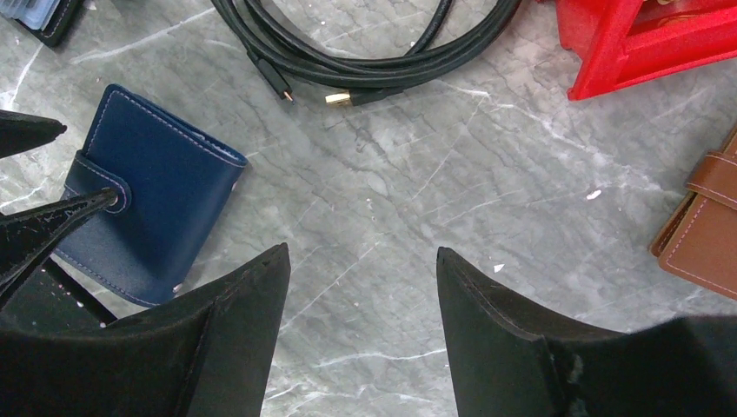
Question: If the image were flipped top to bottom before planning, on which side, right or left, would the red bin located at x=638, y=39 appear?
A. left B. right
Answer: B

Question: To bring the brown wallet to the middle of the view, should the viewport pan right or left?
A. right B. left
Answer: A

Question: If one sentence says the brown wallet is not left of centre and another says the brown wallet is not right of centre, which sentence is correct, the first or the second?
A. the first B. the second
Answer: A

